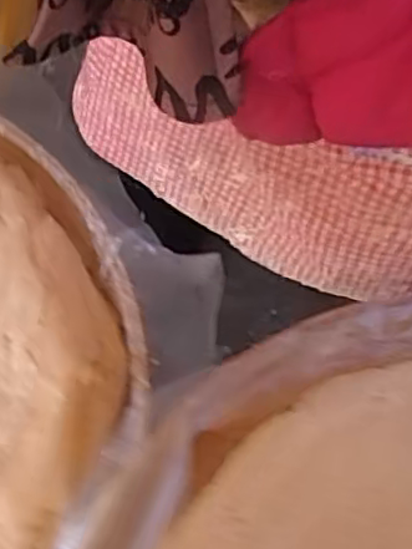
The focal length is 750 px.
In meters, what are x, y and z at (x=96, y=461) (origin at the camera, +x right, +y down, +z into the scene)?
(-0.107, 0.180, 0.725)

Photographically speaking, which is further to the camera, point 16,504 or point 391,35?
point 16,504

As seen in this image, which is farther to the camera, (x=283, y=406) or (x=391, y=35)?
(x=283, y=406)

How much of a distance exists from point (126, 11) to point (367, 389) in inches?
17.85

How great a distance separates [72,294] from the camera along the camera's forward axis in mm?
805

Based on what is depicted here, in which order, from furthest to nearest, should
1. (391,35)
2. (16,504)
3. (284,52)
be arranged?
1. (16,504)
2. (284,52)
3. (391,35)

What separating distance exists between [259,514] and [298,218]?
25.9cm

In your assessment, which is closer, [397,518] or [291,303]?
[397,518]

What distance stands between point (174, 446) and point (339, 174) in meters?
0.267

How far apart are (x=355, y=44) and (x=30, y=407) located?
0.597m

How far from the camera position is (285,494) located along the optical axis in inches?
24.43

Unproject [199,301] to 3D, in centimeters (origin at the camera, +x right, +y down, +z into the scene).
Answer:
(-0.9, 3.1, 87.6)

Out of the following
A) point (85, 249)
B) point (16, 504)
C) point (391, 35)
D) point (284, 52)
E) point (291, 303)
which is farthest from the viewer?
point (291, 303)

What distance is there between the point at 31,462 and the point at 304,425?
28.0 cm

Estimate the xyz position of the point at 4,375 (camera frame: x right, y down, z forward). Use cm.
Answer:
(-20.9, 10.4, 76.6)

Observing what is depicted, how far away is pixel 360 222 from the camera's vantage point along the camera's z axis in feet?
2.116

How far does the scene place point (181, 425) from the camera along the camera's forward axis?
25.98 inches

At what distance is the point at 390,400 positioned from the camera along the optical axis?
65.3 cm

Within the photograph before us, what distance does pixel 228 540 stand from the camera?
23.95 inches

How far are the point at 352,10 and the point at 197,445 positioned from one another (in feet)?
1.563

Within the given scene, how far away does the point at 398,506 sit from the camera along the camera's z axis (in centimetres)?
63.9

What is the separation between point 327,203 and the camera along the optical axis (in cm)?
64.8

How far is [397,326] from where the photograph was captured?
67.7 centimetres
